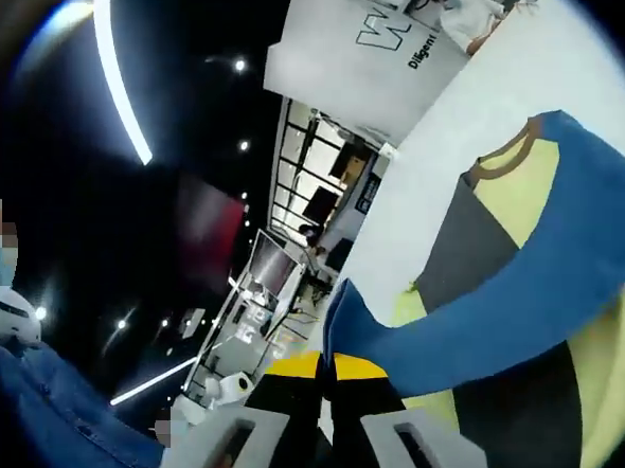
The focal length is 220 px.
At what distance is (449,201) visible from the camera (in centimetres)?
33.1

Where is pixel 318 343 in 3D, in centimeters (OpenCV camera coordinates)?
(1.5, 32.0, 60.0)

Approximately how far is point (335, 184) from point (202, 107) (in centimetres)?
315.3

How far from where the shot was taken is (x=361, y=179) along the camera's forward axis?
246.8 cm

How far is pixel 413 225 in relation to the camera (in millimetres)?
439

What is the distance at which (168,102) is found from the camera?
1730 millimetres

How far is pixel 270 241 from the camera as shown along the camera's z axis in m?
0.936

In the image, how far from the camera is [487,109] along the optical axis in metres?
0.302

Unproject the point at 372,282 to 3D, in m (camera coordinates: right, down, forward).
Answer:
(0.136, 0.109, 0.489)

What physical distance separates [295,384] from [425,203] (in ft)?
1.482

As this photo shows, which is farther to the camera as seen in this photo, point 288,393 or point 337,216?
point 337,216

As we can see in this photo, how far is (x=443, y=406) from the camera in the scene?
0.414 ft

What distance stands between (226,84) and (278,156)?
247.2cm

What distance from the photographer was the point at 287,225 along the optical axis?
264.03 inches

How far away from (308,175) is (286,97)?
1.865m

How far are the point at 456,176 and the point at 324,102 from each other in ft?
8.956

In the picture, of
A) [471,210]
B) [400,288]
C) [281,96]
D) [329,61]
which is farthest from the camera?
[281,96]

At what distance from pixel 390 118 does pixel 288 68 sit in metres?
1.465

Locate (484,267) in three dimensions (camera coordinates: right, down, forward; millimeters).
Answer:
(177, 31, 179)

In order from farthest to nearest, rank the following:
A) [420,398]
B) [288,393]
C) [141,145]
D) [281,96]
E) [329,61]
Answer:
1. [281,96]
2. [329,61]
3. [141,145]
4. [420,398]
5. [288,393]

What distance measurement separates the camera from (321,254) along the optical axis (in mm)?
3551

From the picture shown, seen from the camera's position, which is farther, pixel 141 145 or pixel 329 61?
pixel 329 61

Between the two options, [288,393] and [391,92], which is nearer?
[288,393]
